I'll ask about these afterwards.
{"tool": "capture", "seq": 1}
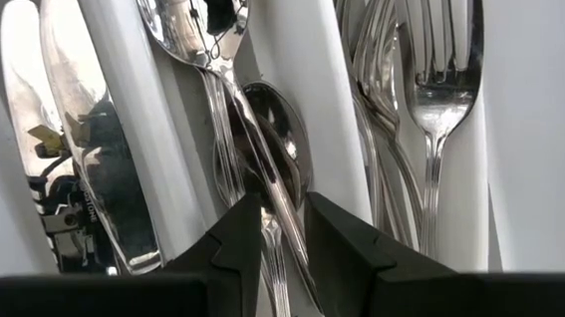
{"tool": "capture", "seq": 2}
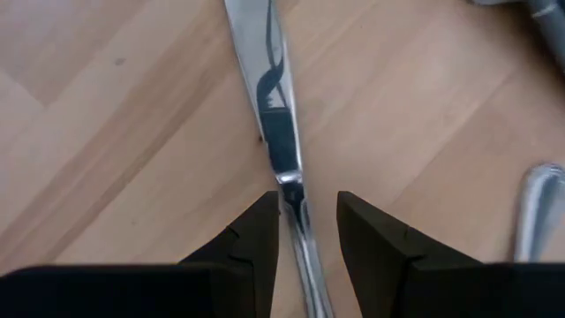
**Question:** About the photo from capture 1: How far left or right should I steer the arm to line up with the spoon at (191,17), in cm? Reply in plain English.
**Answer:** Just about 3 cm to the left.

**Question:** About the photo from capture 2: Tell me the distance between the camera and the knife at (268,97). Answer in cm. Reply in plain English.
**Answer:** 13 cm, roughly.

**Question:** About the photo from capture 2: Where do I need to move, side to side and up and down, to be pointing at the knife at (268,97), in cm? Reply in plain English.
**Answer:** Slide 2 cm to the left and 4 cm up.

